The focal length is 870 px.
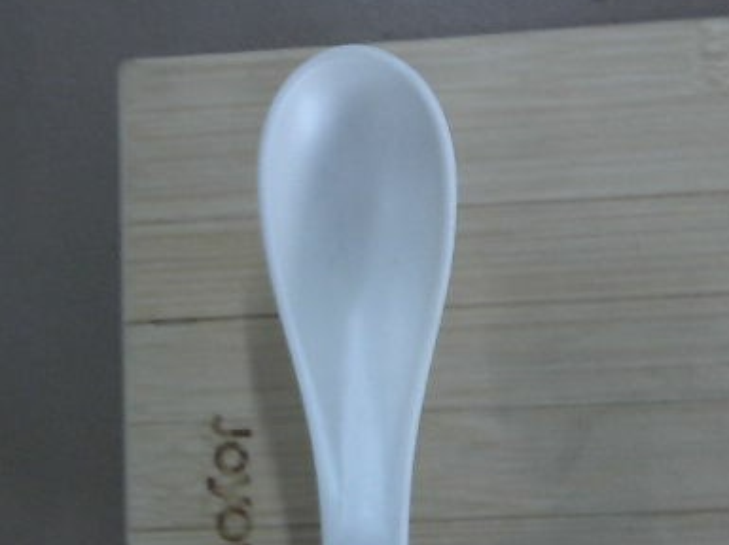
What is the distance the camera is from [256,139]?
0.203m

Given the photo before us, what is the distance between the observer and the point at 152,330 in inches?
7.81

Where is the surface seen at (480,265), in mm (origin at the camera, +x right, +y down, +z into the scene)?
(26, -2, 200)

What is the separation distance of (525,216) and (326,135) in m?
0.058

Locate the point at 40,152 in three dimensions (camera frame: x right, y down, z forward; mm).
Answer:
(-83, -31, 218)

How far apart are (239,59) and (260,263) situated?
0.050 metres

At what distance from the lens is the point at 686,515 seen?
0.196 metres

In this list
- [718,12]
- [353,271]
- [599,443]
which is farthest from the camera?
[718,12]

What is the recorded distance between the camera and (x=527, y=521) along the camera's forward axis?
0.641 feet

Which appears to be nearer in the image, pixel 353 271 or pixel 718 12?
pixel 353 271

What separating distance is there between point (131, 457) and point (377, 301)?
7.3 centimetres

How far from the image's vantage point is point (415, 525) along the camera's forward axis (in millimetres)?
195

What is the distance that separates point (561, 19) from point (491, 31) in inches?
0.71

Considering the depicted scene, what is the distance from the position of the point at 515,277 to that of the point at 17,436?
125mm

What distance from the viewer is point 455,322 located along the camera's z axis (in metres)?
0.199

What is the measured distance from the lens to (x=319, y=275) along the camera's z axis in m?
0.162

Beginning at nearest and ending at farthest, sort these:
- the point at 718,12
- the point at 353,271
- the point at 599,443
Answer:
1. the point at 353,271
2. the point at 599,443
3. the point at 718,12

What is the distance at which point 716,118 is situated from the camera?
0.206 metres

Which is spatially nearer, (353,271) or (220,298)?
(353,271)

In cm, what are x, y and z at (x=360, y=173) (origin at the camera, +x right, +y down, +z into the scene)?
(-0.1, -1.9, 16.6)

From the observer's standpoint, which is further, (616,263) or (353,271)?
(616,263)

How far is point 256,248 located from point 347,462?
0.203 feet

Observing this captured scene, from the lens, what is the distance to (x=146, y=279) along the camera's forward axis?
0.200 meters
